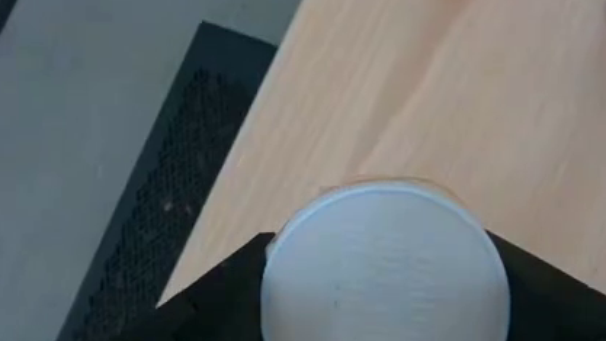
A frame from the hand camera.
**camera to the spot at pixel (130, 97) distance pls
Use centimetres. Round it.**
approximately 106 centimetres

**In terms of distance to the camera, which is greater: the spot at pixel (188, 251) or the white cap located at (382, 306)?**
the spot at pixel (188, 251)

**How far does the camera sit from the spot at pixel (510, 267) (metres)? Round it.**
approximately 0.08 metres

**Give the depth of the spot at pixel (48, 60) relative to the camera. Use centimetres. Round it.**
approximately 114 centimetres

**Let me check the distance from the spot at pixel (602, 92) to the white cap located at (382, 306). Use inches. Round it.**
approximately 5 inches

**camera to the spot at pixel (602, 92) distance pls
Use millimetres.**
approximately 166 millimetres

